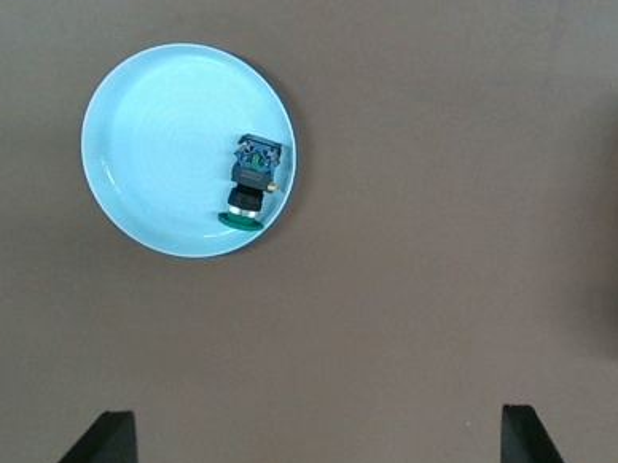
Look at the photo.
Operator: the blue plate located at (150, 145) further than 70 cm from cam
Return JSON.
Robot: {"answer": false}
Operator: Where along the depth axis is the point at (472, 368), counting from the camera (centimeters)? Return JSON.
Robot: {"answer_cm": 58.2}
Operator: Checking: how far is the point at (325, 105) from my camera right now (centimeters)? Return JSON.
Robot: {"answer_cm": 52.7}
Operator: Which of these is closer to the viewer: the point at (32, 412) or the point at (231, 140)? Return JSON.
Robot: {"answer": "point at (231, 140)"}
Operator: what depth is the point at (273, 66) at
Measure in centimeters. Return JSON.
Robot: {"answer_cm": 52.3}
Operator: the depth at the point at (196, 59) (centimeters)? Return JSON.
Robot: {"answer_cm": 52.4}
